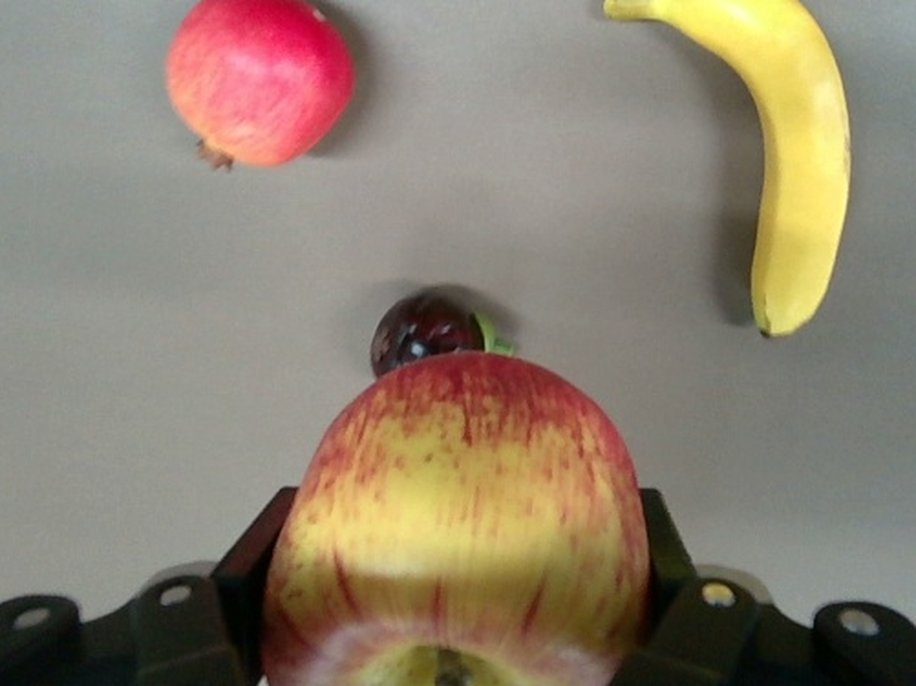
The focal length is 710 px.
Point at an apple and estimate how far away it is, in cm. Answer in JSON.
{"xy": [463, 546], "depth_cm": 10.3}
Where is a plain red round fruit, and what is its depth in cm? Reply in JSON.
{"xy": [260, 72], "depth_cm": 29.4}
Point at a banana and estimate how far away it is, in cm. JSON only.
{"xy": [735, 11], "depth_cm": 30.4}
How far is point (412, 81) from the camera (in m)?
0.356
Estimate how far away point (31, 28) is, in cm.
35.8
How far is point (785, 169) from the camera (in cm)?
32.4
